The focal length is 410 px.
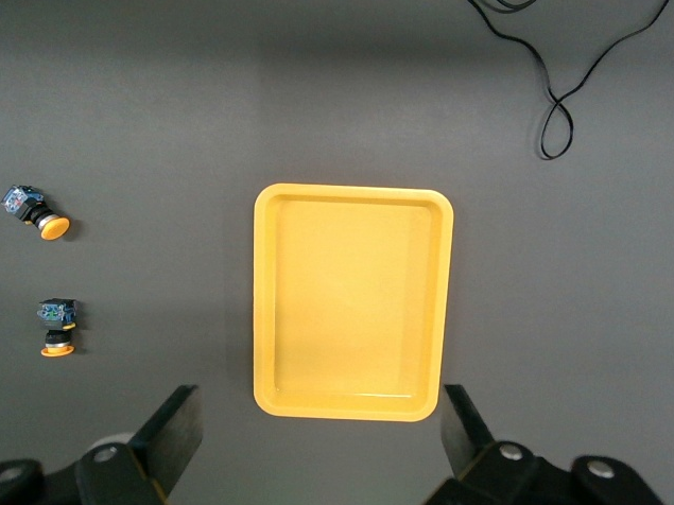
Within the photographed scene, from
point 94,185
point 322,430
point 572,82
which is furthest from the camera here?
point 322,430

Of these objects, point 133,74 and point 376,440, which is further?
point 376,440

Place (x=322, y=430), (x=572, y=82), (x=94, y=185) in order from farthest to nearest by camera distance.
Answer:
(x=322, y=430)
(x=94, y=185)
(x=572, y=82)

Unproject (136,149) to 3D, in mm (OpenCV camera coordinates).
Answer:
(-278, -143, 568)

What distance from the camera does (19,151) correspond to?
57.5 centimetres

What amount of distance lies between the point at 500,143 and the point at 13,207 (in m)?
0.668

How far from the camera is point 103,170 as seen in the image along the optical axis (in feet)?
1.885

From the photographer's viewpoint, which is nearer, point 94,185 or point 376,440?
point 94,185

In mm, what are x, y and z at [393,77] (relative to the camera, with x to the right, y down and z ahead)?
(75, -232, 544)

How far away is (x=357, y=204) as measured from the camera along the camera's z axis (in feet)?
1.866

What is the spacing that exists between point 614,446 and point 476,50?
0.617 meters

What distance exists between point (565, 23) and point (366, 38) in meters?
0.258

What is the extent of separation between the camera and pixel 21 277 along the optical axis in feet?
1.979

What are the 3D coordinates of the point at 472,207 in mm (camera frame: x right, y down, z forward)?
(188, -62, 567)

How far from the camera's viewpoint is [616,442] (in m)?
0.616

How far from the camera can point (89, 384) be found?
2.053ft

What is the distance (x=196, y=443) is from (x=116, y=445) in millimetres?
40

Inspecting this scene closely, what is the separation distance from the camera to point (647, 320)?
58.5cm

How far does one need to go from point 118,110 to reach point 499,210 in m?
0.542

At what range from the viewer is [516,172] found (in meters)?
0.558

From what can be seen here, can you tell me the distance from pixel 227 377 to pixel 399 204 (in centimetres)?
36.1

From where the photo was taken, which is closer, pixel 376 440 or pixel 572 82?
pixel 572 82

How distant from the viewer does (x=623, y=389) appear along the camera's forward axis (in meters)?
0.602
